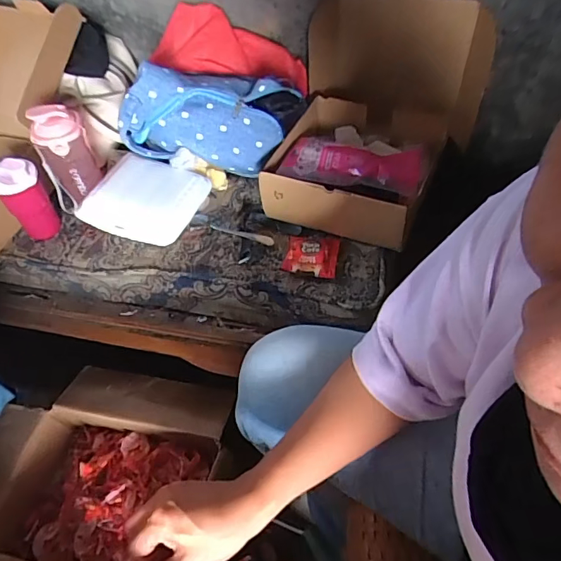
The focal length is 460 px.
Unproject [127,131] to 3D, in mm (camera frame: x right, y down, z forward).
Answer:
(-258, -251, 775)

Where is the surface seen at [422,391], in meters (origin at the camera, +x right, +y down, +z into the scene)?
(0.137, 0.107, 0.442)

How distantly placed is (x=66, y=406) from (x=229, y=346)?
34.6 centimetres

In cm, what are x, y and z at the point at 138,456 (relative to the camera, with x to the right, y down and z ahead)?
(-25.8, 31.9, 83.3)

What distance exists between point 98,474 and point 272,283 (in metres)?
0.47

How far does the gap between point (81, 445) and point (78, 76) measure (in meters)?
0.69

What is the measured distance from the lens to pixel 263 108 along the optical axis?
2.504ft

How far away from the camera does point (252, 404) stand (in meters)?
0.52

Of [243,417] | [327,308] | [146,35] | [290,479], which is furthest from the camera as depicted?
[146,35]

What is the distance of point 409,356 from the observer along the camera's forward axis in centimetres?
44.0

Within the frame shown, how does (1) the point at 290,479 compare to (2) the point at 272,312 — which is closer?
(1) the point at 290,479

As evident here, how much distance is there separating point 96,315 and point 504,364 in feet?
2.23

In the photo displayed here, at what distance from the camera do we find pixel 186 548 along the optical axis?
391 millimetres

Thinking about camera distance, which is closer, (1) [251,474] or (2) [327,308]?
(1) [251,474]

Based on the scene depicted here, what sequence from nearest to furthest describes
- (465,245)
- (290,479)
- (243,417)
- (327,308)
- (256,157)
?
(465,245)
(290,479)
(243,417)
(327,308)
(256,157)

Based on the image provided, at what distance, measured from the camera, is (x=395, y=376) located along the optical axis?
427 millimetres

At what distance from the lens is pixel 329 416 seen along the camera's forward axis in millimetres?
442

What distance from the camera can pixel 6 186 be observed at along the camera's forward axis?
0.72m

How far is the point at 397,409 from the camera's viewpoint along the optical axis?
43.7 centimetres

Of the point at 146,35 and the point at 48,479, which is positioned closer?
the point at 48,479

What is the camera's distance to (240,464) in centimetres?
80.5

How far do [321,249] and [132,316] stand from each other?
13.26 inches

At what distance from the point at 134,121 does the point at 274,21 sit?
1.140 ft
